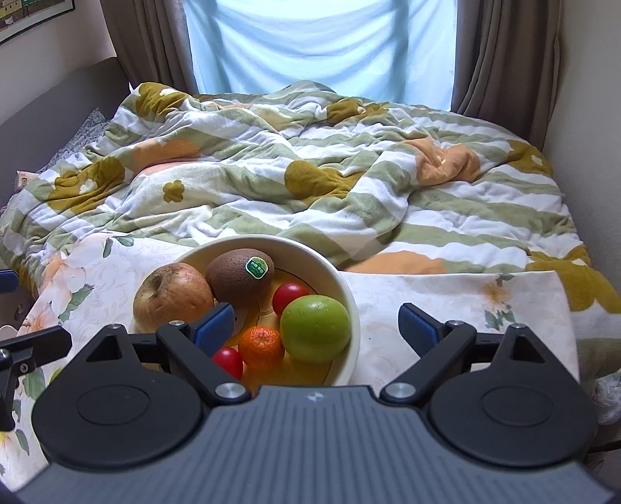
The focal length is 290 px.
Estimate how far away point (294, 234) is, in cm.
48.3
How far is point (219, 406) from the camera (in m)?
0.054
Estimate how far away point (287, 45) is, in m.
1.141
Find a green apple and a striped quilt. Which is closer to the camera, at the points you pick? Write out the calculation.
Green apple: pixel (315, 328), depth ≈ 18.9 cm
Striped quilt: pixel (387, 188), depth ≈ 58.5 cm
Depths: 18.9 < 58.5
Closer to the camera: green apple
